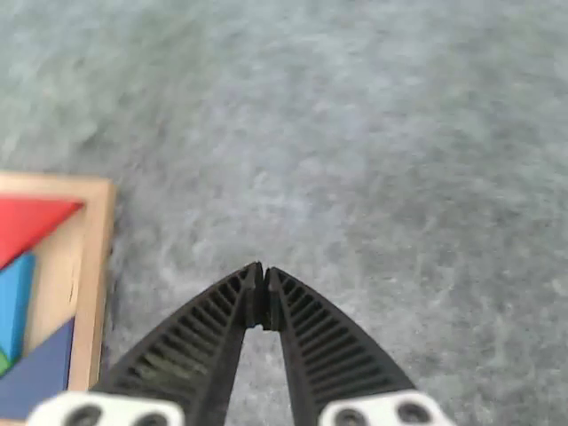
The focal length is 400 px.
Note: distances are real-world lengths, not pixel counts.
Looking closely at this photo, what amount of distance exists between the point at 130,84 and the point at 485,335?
214 mm

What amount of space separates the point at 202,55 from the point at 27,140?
98 mm

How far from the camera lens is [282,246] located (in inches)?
7.73

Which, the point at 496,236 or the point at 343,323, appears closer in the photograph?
the point at 343,323

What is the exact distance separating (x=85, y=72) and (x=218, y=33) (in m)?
0.071

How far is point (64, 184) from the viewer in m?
0.191

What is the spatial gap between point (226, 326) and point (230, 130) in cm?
12.4

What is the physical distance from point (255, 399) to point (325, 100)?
151 mm

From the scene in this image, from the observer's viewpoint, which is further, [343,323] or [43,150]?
[43,150]

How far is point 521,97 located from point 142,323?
0.219 m

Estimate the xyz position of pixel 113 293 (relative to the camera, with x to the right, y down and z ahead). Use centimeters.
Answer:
(-8.7, 3.9, 19.5)

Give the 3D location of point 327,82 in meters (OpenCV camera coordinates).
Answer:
(0.018, -0.067, 0.205)

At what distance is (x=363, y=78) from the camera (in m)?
0.205

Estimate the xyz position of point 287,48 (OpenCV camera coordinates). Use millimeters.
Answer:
(-3, -85, 207)

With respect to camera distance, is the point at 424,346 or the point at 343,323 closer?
the point at 343,323

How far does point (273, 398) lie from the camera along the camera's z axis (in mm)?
191

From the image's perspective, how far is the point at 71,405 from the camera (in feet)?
0.234

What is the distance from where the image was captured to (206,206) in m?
0.199

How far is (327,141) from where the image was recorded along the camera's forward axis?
0.663 feet

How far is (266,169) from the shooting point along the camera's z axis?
0.201 m

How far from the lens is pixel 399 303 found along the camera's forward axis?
194 mm
